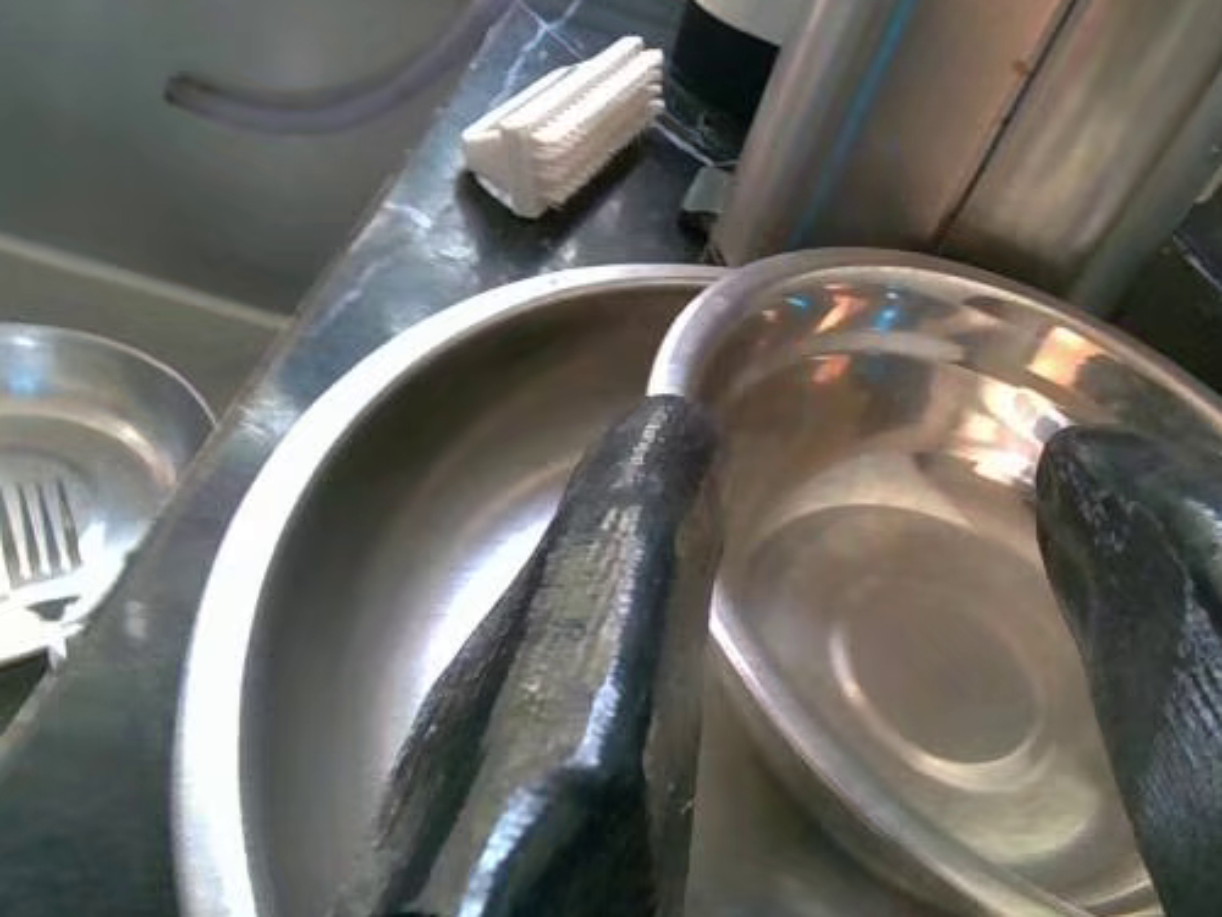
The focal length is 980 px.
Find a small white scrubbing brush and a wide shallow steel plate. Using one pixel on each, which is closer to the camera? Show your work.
Small white scrubbing brush: at (565, 123), depth ≈ 26.1 cm
Wide shallow steel plate: at (355, 573), depth ≈ 15.0 cm
Compare the depths: 15.0 < 26.1
Closer: wide shallow steel plate
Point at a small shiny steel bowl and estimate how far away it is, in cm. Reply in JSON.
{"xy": [988, 619], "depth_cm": 19.5}
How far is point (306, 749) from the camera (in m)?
0.13
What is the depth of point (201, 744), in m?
0.11
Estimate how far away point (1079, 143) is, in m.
0.23
